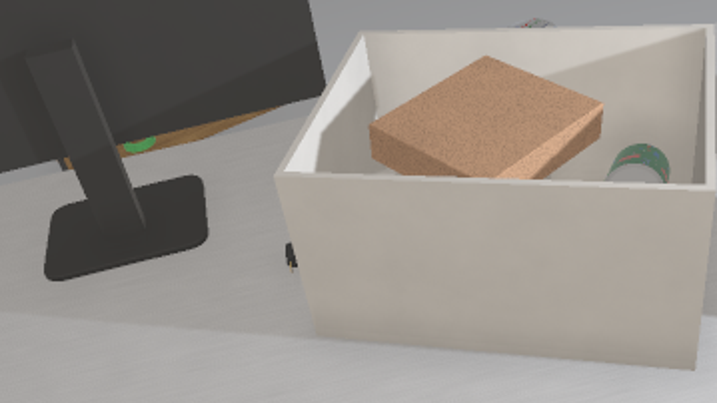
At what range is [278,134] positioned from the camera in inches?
53.75

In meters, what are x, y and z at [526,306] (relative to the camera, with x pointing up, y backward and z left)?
(-0.104, -0.881, -0.167)

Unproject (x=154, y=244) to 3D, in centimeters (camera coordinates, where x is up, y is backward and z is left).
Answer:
(-5.7, -117.3, 26.7)

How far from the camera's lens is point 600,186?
0.773 metres

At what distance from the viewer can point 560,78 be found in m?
1.048

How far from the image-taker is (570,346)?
0.897m

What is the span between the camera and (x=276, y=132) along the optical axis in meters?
1.371

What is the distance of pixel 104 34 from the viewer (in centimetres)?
107.1

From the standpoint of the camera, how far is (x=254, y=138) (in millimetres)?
1367

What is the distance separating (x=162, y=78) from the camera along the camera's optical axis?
1115 mm

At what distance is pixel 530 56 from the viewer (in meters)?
1.043
